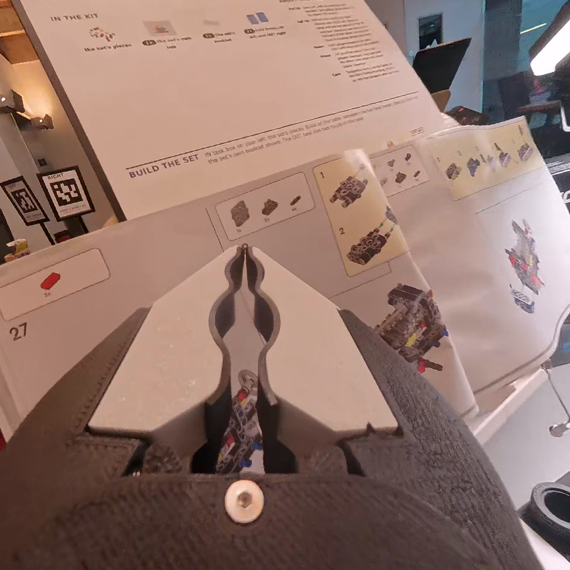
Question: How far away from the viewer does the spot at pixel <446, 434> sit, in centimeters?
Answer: 6.9 centimeters

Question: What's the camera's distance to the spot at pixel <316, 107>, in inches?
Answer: 9.6 inches

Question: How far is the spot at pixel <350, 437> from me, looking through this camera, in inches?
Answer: 2.6 inches

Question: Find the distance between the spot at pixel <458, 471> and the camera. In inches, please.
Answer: 2.5 inches

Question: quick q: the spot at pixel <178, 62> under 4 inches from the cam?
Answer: No

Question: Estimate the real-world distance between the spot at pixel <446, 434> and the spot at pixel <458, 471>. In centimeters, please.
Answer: 0.7 centimeters

